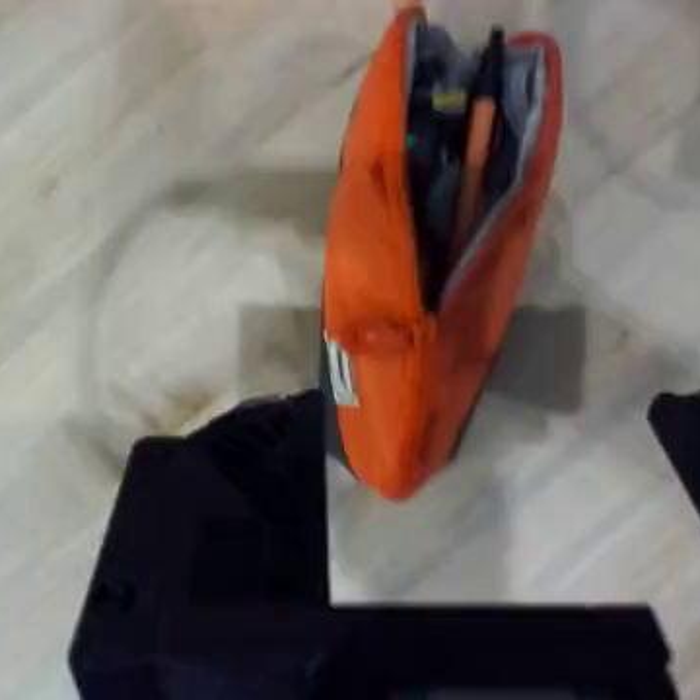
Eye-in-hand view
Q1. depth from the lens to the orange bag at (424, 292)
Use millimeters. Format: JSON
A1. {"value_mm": 298}

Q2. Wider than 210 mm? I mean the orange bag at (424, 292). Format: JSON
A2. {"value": false}

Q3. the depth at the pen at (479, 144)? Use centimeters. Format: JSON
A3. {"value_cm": 33.6}

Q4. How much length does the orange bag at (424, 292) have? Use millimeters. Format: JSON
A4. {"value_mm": 225}

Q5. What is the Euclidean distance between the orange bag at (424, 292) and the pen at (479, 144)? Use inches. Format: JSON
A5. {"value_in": 3.5}

